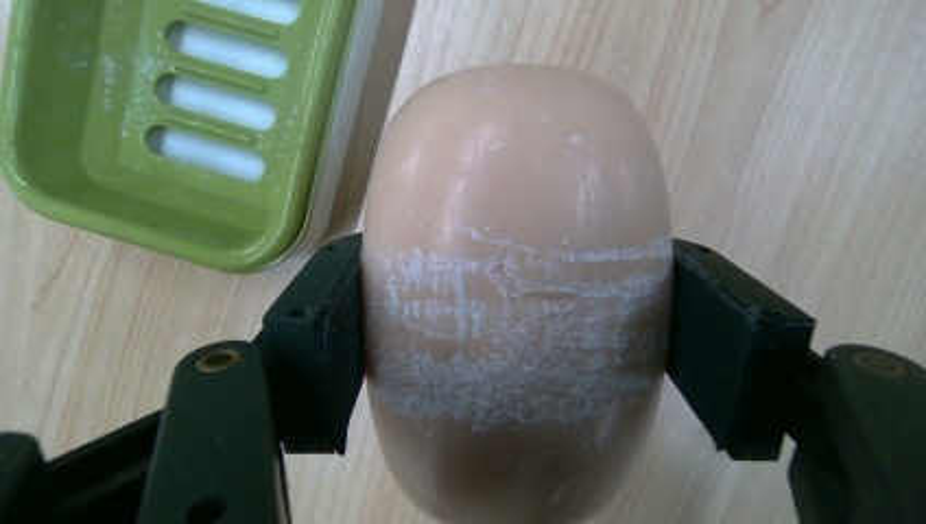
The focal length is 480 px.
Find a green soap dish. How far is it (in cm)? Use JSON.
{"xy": [177, 101], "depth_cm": 15.4}
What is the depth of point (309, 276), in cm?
7.6
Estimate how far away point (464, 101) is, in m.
0.069
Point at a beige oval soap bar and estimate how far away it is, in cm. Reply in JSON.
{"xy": [518, 239], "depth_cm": 6.5}
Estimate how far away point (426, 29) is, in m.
0.157
